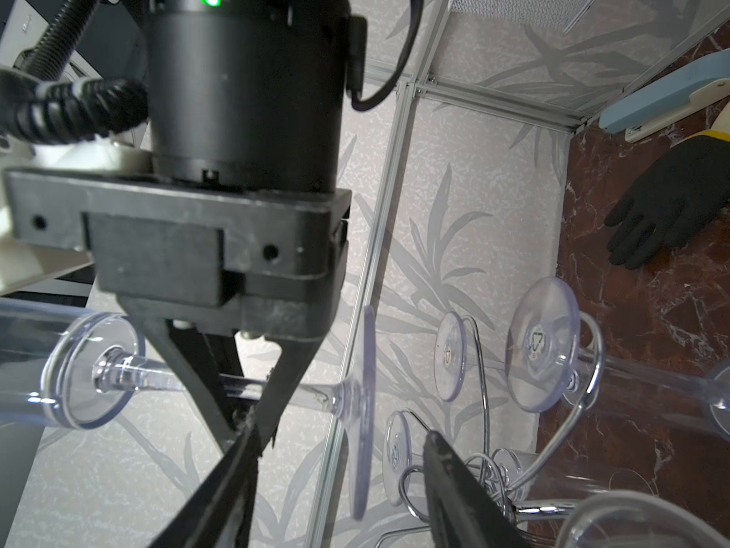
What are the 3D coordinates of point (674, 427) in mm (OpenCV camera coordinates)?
(373, 173, 404)

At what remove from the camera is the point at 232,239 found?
76 millimetres

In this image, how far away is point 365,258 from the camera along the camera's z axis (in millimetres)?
669

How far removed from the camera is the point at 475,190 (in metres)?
0.73

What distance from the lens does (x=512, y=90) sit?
2.355ft

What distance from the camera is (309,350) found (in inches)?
3.82

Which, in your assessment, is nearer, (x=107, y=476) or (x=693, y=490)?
(x=693, y=490)

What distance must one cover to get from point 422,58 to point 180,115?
28.51 inches

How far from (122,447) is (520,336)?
736 mm

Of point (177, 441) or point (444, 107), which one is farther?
point (444, 107)

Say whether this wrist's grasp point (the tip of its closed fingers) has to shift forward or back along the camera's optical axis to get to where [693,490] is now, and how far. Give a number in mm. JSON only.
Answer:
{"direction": "forward", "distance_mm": 283}

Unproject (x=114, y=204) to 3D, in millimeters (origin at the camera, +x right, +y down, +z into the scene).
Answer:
(-65, -17, 75)

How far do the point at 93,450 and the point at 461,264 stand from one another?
2.724 feet

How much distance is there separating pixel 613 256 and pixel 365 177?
0.47 metres

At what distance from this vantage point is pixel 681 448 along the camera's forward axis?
396 mm

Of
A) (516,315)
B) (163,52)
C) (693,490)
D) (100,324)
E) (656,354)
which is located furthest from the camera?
(656,354)

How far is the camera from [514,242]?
2.377 ft

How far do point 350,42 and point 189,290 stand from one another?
0.265ft

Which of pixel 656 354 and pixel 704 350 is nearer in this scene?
pixel 704 350

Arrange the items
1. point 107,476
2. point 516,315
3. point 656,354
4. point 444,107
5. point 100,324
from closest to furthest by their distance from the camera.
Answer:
point 100,324, point 516,315, point 656,354, point 107,476, point 444,107

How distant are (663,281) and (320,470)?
0.62 m

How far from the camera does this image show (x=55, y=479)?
21.31 inches

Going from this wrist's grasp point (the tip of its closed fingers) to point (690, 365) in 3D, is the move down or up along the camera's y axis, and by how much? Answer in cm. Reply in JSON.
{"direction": "down", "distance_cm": 5.3}

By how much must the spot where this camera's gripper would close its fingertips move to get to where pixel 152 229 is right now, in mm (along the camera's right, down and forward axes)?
(-47, -61, -18)

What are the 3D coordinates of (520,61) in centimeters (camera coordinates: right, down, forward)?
(31.3, -40.4, 65.1)

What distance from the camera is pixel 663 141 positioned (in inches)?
19.91

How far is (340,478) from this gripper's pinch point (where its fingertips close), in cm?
61.1
